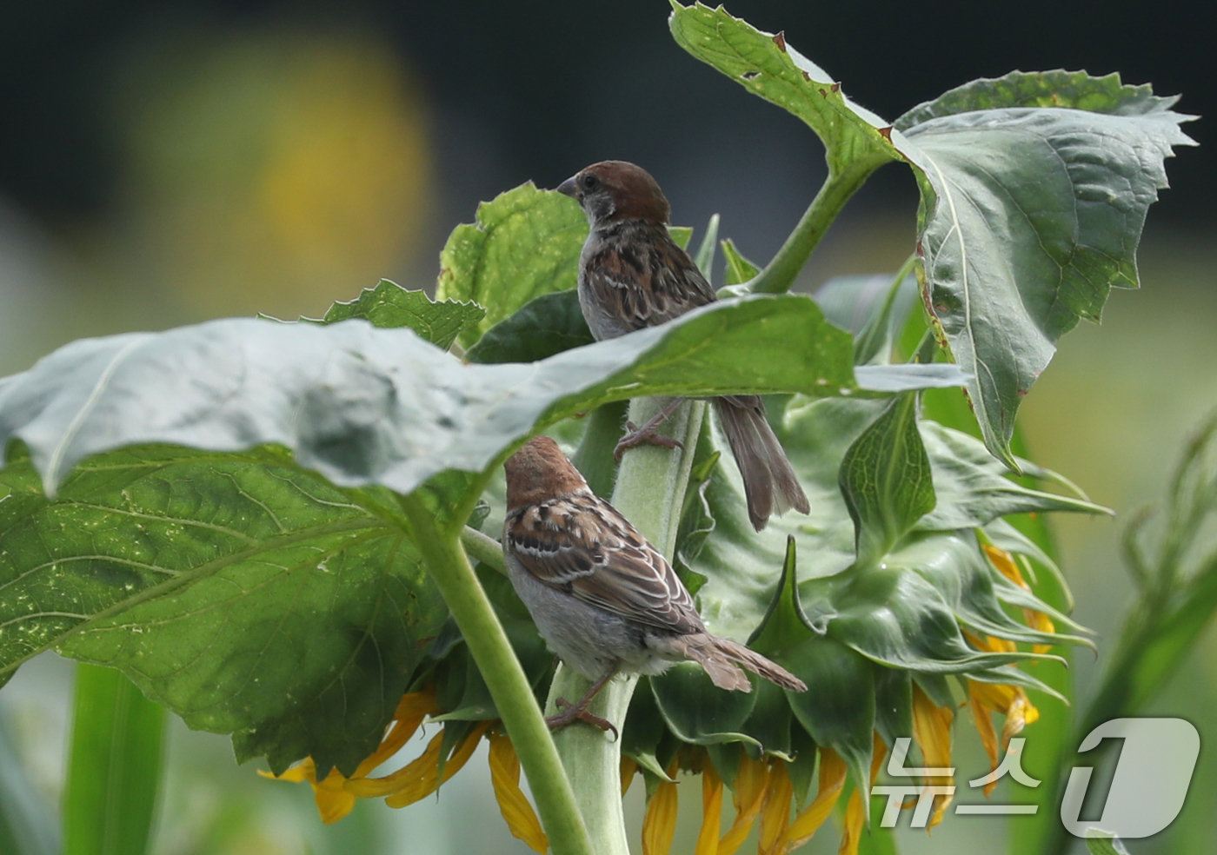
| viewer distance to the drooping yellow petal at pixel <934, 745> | 0.657 metres. |
